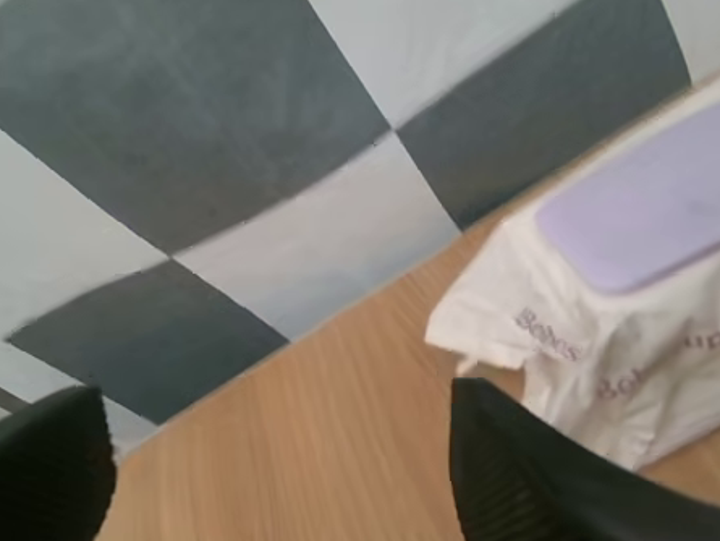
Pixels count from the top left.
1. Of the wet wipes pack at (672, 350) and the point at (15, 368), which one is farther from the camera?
The point at (15, 368)
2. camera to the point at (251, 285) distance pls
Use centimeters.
39.1 centimeters
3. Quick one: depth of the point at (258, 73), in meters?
0.321 meters
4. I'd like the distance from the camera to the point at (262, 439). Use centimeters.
39.0 centimeters
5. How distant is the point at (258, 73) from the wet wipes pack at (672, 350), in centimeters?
22.9 centimeters
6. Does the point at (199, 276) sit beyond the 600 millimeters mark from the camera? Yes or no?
No
